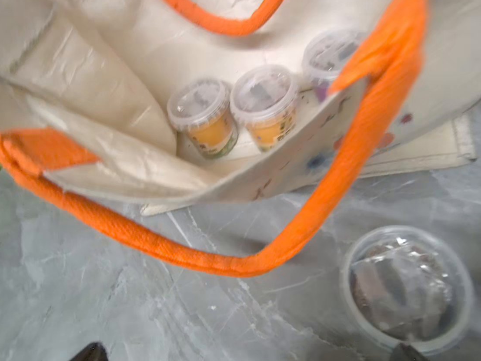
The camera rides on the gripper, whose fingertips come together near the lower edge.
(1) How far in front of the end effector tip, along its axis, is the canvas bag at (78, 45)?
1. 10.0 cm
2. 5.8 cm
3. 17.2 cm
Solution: 3
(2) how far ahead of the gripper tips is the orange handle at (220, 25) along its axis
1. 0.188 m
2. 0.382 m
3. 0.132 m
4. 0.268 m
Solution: 4
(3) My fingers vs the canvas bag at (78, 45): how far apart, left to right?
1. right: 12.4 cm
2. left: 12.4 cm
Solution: 2
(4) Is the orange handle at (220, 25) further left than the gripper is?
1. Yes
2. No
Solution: 1
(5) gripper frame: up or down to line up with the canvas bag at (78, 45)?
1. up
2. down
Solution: 1
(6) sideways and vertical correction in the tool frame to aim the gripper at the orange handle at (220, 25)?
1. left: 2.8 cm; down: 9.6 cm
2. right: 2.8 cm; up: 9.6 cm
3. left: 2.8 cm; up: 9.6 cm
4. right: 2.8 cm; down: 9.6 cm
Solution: 3
